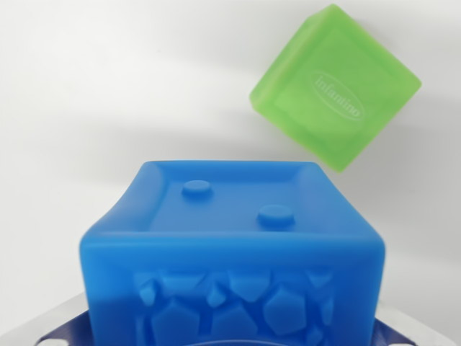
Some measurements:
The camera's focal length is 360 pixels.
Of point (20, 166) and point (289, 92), point (20, 166) is lower.
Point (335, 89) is 0.052 m above the table.
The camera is 0.218 m above the table.
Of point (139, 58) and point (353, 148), point (353, 148) is higher.
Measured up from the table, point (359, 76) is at 0.052 m.
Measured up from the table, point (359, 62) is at 0.052 m.
